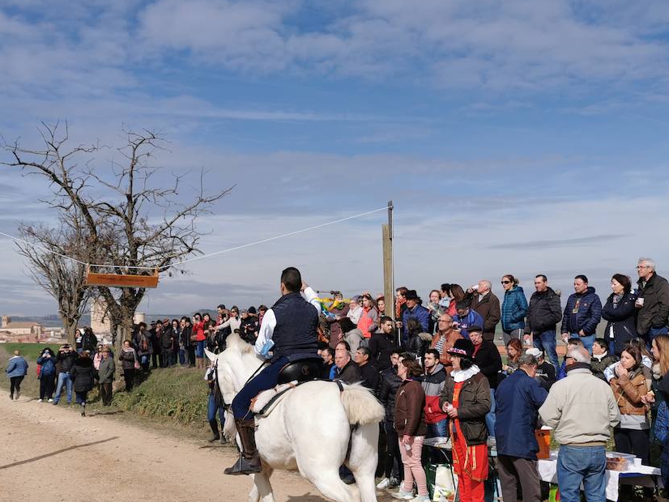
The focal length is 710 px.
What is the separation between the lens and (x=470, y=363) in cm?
1081

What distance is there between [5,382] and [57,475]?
2892 cm

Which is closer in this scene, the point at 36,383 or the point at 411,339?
the point at 411,339

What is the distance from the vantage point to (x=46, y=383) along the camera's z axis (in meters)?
26.5

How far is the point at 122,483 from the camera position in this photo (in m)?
12.5

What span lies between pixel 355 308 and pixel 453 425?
7154mm

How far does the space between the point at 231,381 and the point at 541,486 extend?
4.49m

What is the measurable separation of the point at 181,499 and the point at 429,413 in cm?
416

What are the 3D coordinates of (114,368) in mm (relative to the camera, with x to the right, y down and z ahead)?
(-7849, 4227, 25355)

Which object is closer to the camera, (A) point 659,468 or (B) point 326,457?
(B) point 326,457

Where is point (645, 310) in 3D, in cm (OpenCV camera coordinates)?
(508, 98, 1164)

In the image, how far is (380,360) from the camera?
13.2 m

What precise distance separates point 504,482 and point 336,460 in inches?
137

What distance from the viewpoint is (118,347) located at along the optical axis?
93.6 ft

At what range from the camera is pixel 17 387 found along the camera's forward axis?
1147 inches

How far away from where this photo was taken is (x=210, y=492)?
1173 cm

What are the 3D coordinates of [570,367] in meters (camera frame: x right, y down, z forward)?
(2.97, 1.48, 8.93)

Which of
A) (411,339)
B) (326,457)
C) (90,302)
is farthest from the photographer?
(90,302)

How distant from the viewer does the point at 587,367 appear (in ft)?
28.9

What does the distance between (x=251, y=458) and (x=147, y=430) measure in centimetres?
1128

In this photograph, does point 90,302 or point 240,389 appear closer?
point 240,389

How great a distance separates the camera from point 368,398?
753 centimetres

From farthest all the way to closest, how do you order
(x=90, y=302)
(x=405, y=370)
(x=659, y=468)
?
(x=90, y=302)
(x=405, y=370)
(x=659, y=468)
